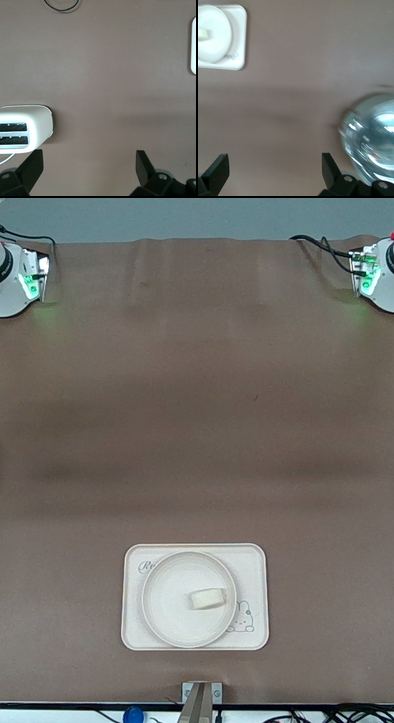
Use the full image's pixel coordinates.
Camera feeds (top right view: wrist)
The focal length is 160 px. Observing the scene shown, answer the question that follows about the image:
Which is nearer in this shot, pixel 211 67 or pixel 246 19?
pixel 246 19

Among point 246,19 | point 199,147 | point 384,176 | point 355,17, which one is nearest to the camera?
point 384,176

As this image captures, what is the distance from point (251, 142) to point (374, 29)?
21.92 inches

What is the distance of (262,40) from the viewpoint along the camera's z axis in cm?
53.9

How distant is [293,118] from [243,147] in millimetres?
234

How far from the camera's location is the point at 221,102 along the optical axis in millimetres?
597

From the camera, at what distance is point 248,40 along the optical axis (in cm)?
54.8

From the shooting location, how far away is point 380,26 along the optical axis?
0.47 meters

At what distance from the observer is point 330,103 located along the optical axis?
522 mm

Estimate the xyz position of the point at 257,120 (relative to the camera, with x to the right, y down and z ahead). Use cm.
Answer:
(-14.2, 8.3, 57.8)

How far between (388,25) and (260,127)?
518 mm

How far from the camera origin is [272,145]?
22.82 inches

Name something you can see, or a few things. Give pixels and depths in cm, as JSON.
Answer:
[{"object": "cooking pot", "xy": [383, 138], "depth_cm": 46.0}]

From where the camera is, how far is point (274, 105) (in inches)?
22.01

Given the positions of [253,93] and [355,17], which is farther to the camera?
[253,93]

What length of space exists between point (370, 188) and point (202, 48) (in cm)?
67.4

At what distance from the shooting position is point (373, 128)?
46.8cm

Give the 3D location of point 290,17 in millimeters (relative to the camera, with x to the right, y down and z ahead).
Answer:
(-19, -262, 512)
